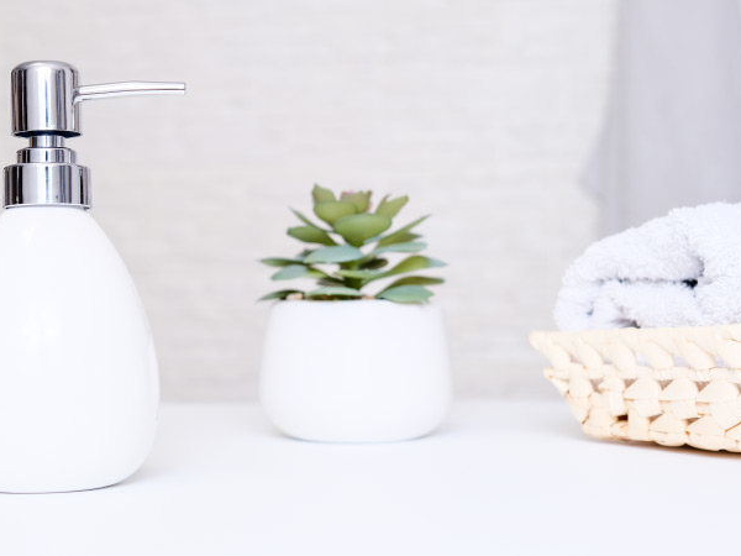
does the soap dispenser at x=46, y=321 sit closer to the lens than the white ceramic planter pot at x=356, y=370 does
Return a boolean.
true
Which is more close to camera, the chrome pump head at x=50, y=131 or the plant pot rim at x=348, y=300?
the chrome pump head
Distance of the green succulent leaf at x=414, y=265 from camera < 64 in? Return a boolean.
true
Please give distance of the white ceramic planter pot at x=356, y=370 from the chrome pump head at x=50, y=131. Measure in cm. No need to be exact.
roughly 19 cm
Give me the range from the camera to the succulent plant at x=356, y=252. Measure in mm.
roughly 660 mm
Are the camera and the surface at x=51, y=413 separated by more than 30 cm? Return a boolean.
true
